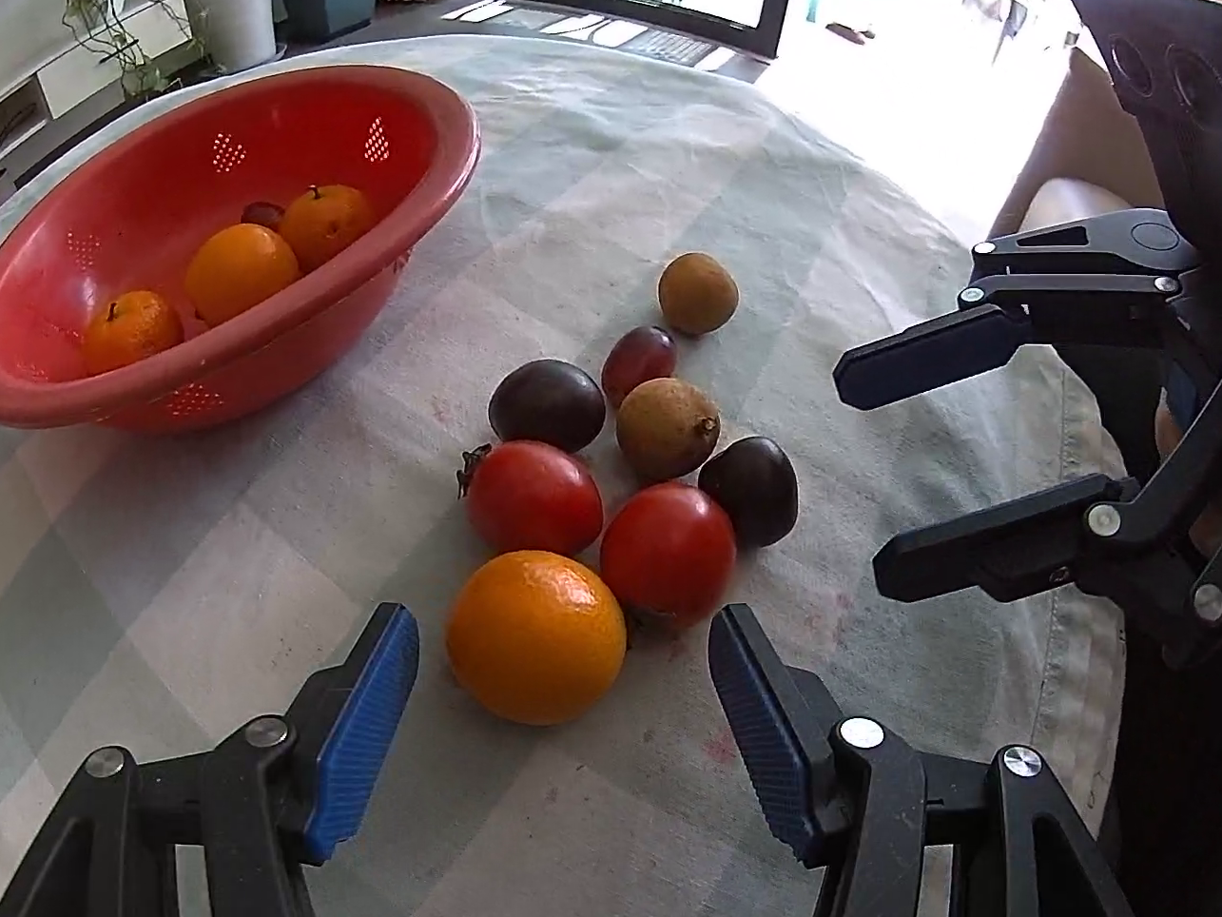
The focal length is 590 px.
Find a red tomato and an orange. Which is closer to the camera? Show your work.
Red tomato: at (530, 494), depth ≈ 13.0 cm
Orange: at (534, 635), depth ≈ 10.9 cm
Depths: 10.9 < 13.0
Closer: orange
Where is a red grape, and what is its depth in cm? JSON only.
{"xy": [640, 356], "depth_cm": 16.8}
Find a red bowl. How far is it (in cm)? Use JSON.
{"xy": [128, 219], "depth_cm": 19.0}
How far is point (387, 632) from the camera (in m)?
0.100
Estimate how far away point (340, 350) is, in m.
0.171
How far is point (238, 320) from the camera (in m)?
0.110
